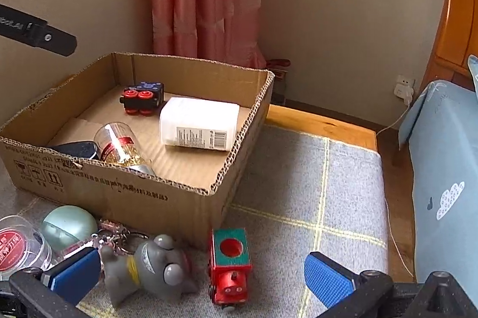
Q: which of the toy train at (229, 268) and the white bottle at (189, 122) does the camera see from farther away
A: white bottle
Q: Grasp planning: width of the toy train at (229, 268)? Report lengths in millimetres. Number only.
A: 32
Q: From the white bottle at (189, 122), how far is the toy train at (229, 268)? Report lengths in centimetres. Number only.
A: 17.5
